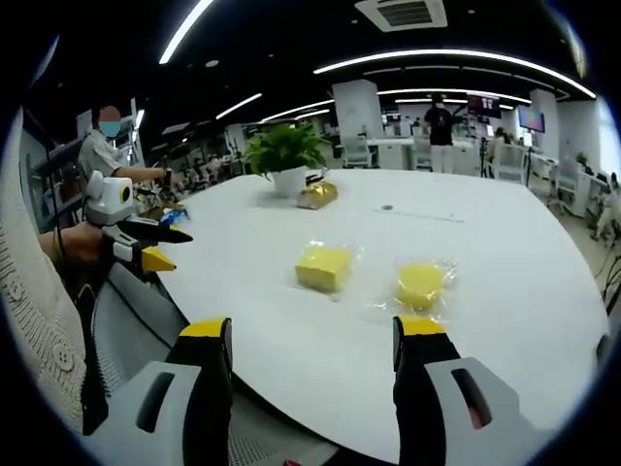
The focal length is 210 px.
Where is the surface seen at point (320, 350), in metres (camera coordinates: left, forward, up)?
(-0.012, 0.245, -0.164)

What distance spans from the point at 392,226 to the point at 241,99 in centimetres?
562.8

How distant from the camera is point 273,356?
246mm

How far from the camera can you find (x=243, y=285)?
0.404 m

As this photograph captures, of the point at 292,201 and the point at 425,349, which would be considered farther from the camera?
the point at 292,201

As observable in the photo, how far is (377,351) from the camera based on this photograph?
0.226m

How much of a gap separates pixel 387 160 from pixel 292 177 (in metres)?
2.719

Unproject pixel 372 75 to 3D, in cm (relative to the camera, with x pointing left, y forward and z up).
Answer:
(-166.7, 429.9, 429.9)

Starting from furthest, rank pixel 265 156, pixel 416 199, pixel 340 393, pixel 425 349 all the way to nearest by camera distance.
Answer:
1. pixel 265 156
2. pixel 416 199
3. pixel 340 393
4. pixel 425 349

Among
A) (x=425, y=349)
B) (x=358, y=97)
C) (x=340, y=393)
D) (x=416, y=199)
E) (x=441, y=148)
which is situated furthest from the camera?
(x=358, y=97)

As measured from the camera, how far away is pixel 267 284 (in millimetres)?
397

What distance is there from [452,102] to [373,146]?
3.625 metres

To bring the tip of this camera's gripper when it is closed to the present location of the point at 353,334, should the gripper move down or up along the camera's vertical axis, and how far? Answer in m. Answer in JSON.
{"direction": "down", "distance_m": 0.092}

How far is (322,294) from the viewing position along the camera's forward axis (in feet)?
1.138

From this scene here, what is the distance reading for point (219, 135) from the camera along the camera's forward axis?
4.987 meters

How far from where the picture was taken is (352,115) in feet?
15.760

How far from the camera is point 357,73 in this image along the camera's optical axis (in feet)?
13.502

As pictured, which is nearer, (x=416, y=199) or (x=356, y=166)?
(x=416, y=199)

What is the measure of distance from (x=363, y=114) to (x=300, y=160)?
5.024 m

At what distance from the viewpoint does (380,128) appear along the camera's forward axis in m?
4.809

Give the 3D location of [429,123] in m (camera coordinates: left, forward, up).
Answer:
(-1.645, 2.245, 1.495)

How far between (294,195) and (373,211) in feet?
1.317

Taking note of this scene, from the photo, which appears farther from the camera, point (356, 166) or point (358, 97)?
point (358, 97)

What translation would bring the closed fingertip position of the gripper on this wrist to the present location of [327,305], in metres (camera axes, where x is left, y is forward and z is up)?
(-0.014, 0.194, -0.068)

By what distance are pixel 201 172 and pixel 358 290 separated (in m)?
5.717

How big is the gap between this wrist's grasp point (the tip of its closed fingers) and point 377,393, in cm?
15.5

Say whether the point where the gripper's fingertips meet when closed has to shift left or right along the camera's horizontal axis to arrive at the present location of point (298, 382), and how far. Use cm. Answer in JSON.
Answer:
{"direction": "left", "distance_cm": 2.8}
